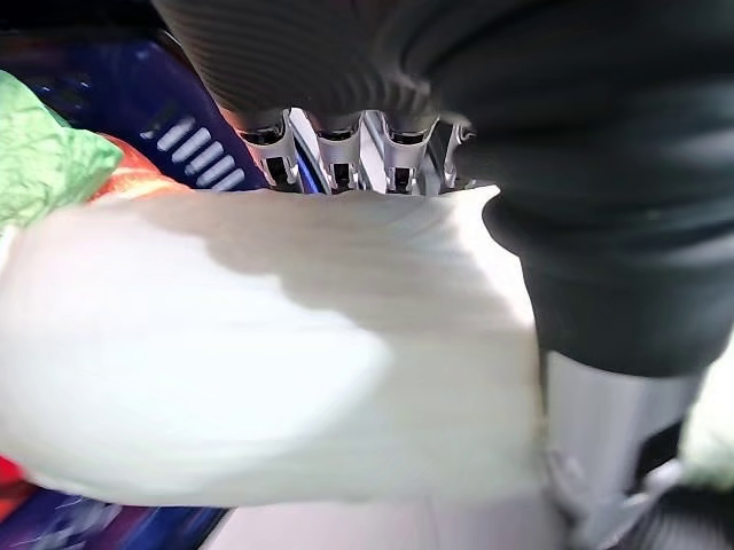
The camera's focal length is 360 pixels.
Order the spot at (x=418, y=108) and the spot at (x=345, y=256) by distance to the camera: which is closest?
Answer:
The spot at (x=418, y=108).
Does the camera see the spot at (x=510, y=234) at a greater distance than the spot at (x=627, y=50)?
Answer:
Yes.
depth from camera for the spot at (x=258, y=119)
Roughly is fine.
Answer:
10 cm.
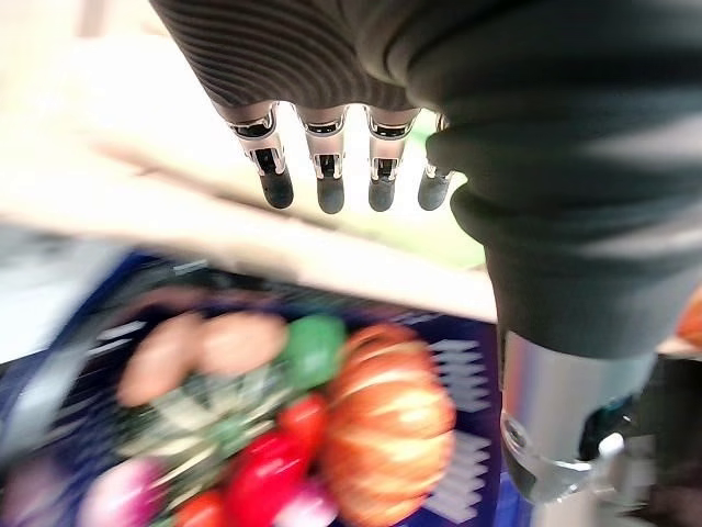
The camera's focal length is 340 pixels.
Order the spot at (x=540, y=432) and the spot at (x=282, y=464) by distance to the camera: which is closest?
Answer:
The spot at (x=540, y=432).
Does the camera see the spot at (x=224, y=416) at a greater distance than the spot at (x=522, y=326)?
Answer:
Yes.
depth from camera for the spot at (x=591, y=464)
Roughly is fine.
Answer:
7 cm.
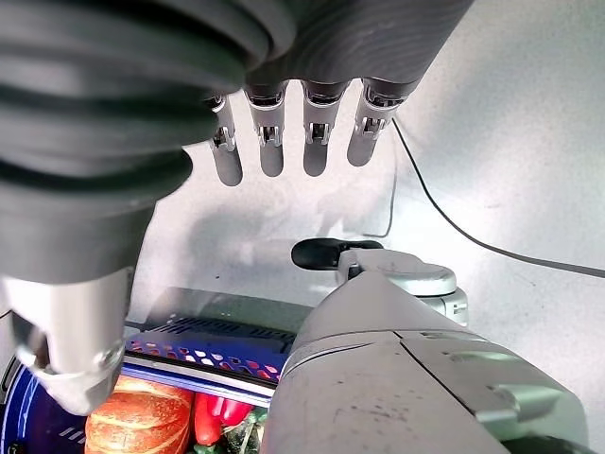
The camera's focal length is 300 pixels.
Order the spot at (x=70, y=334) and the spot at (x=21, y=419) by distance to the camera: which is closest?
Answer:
The spot at (x=70, y=334).
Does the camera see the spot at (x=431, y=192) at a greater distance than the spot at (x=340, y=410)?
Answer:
Yes.
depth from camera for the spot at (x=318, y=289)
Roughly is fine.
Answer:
64 cm.
